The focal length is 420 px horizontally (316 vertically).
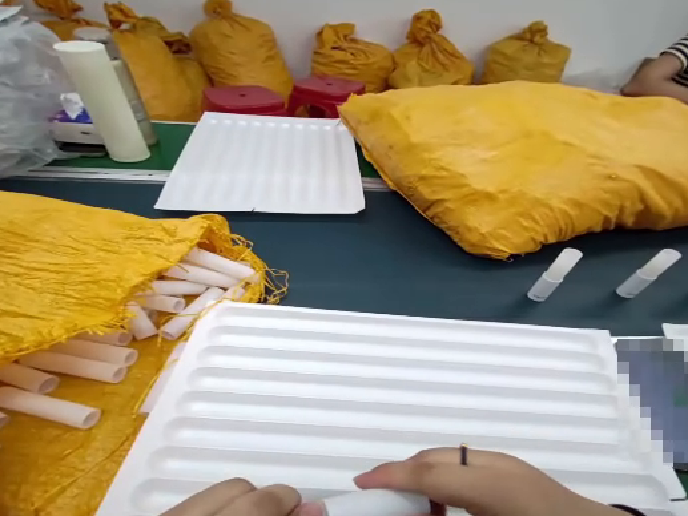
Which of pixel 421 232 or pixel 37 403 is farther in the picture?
pixel 421 232

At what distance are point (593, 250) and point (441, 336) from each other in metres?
0.388

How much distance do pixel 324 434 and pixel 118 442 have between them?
0.176 meters

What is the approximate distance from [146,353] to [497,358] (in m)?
0.357

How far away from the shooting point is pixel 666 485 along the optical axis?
0.303m

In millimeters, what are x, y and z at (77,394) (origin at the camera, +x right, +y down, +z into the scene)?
(-248, 170, 392)

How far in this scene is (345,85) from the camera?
1.933 m

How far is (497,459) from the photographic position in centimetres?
20.3

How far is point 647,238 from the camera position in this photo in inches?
26.72

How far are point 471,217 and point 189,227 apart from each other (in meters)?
0.359

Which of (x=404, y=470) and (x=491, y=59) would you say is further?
(x=491, y=59)

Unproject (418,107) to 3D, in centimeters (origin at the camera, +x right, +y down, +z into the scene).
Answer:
(11.5, -30.0, 65.0)

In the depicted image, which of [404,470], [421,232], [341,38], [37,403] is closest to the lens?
[404,470]

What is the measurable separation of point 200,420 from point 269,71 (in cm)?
216.8

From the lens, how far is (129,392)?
39.6 cm

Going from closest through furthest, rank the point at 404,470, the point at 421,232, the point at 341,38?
the point at 404,470 < the point at 421,232 < the point at 341,38

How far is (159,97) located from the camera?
1751 millimetres

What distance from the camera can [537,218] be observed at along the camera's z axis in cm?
55.8

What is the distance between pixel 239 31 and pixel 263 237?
1914 mm

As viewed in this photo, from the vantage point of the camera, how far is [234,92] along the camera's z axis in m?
1.726

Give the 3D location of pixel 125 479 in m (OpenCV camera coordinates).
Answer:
(-0.162, 0.220, 0.305)

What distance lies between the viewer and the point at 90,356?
0.402 meters
